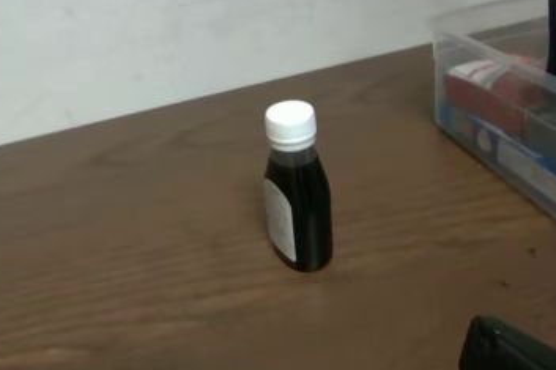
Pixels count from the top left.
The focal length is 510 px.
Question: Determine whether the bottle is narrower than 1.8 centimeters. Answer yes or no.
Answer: No

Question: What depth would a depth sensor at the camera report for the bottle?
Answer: About 31.3 centimeters

